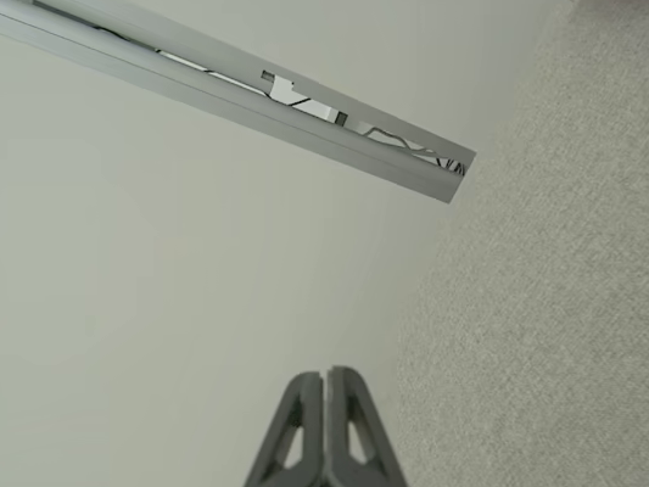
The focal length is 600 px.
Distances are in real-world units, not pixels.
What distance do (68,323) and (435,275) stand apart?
1.837 ft

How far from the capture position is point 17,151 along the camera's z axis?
676mm

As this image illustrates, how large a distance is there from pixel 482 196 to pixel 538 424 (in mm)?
166

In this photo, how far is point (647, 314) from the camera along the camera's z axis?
7.69 inches

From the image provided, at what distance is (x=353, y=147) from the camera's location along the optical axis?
0.71m

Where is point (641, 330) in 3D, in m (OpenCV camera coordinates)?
(0.104, 0.029, 0.195)

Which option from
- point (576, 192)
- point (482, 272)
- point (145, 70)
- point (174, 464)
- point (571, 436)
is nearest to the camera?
point (571, 436)

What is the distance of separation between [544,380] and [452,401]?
6.6cm

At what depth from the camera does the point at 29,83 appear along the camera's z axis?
65.1 centimetres

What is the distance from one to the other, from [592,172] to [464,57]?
0.45 metres

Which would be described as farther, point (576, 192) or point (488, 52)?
point (488, 52)

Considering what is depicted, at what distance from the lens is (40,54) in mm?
641

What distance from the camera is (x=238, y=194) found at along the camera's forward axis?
71.9 cm

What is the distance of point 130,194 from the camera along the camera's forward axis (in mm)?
707

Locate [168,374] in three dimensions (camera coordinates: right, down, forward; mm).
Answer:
(-214, 178, 801)

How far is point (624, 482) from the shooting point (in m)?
0.17

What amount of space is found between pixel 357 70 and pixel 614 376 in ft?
1.77

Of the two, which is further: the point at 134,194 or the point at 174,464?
the point at 174,464

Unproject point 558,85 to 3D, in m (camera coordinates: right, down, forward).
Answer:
(0.120, -0.080, 0.324)

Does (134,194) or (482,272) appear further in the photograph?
(134,194)

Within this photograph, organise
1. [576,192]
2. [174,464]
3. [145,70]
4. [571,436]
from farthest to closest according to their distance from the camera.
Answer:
[174,464] > [145,70] > [576,192] > [571,436]

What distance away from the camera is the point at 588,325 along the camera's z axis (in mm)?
220

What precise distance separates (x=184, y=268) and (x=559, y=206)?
0.55 m
